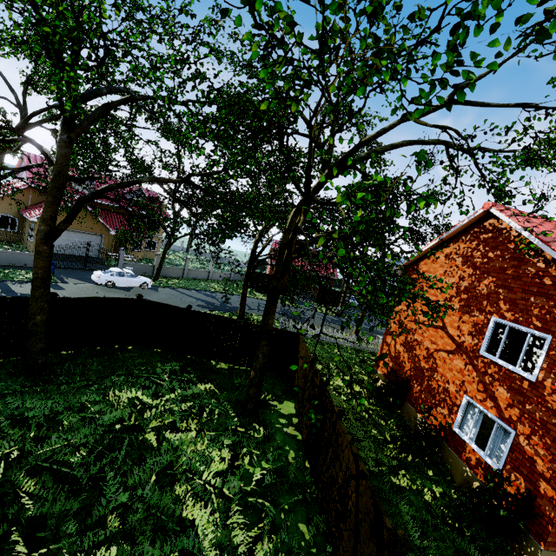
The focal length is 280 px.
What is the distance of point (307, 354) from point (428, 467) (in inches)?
230

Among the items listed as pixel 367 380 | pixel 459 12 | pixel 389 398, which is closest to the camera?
pixel 459 12

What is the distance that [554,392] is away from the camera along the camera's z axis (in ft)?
24.5

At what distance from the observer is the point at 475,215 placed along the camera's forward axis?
36.9 ft

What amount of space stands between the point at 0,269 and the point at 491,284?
29463mm

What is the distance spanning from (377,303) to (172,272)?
28.0 m

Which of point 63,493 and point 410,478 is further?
point 410,478

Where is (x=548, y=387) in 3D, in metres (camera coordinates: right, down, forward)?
(7.43, 3.02, 7.63)

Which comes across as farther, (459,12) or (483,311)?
(483,311)

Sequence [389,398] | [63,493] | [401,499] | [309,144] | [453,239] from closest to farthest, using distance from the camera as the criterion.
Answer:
[309,144]
[63,493]
[401,499]
[453,239]
[389,398]

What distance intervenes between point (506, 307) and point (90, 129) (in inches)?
693

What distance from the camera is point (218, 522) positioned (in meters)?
6.27

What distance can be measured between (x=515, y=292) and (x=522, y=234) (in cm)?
198

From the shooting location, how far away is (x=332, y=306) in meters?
37.8

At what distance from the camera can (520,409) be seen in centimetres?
820

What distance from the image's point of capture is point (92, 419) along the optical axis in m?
8.68

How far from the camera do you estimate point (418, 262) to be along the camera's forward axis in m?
14.8

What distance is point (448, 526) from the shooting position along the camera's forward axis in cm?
785

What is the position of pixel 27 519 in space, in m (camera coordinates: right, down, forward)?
(-5.05, 4.86, 5.60)

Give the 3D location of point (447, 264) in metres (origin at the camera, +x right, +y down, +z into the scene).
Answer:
(7.70, -0.61, 12.60)

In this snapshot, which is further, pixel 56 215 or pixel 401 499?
pixel 56 215

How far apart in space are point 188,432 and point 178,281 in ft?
77.8

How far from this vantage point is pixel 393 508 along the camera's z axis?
25.8 ft
